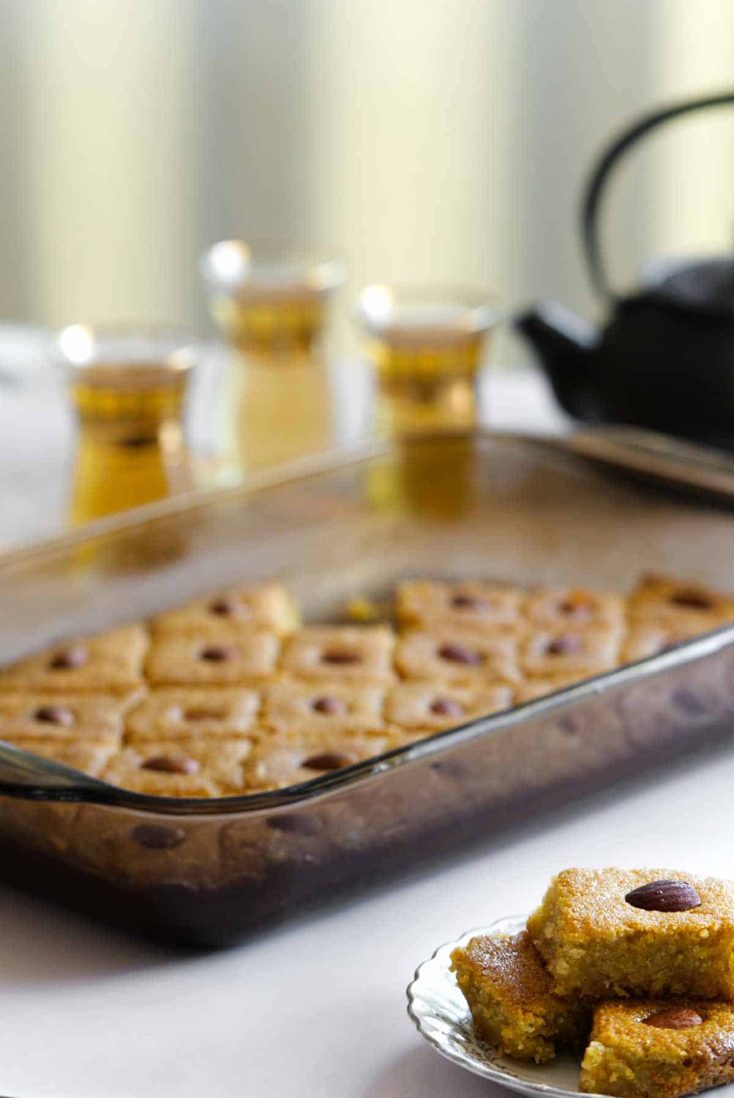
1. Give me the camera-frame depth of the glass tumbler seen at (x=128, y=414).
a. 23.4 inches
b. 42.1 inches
b
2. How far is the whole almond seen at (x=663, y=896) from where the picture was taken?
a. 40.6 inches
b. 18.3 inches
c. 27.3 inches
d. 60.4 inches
c
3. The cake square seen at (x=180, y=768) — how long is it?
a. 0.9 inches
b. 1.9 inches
b
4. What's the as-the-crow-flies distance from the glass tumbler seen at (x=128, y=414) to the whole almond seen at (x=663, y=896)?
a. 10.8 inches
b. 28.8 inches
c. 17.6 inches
c
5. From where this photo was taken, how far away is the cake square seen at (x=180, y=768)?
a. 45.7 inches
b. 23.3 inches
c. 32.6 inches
c
